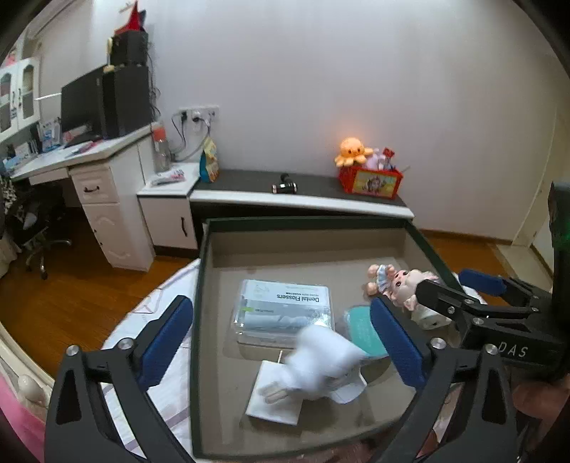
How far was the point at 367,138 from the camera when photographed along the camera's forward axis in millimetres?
1142

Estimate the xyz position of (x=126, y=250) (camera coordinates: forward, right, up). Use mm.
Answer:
(984, -833, -90)

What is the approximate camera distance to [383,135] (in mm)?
1123

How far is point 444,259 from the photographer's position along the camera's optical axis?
137.0 centimetres

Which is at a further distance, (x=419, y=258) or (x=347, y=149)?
(x=347, y=149)

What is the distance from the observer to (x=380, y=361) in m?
0.173

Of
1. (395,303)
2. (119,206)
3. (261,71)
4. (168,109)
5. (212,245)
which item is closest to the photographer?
(395,303)

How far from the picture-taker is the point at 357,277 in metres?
0.262

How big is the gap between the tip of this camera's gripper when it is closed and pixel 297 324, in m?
0.068

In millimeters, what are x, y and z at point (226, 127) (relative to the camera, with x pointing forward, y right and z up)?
(1113, -299, 603)

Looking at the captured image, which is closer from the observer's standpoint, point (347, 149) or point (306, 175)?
point (347, 149)

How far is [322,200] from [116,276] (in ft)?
4.101

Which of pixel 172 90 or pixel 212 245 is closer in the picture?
pixel 212 245

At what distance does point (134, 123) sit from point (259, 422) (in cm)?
125.8

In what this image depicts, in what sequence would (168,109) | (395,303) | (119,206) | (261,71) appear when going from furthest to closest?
(168,109) > (261,71) > (119,206) > (395,303)

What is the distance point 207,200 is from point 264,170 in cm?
44.1

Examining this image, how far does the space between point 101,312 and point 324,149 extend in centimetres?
156.3

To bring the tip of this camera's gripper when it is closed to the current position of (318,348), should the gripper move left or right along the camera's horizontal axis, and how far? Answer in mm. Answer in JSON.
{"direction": "right", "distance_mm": 24}

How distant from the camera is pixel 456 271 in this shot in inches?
49.73

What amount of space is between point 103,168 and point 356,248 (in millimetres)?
981

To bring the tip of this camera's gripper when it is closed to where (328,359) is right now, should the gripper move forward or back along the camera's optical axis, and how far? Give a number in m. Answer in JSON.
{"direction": "back", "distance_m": 0.019}

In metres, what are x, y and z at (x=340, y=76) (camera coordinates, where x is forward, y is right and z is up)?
(0.925, 0.324, 0.850)

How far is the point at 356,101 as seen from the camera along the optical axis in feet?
3.320

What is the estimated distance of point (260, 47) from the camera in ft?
2.730

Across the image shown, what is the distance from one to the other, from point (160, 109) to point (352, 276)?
1352mm

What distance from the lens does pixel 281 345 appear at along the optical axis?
0.184 m

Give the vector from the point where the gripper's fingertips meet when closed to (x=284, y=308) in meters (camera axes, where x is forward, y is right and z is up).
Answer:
(0.056, 0.004, -0.031)
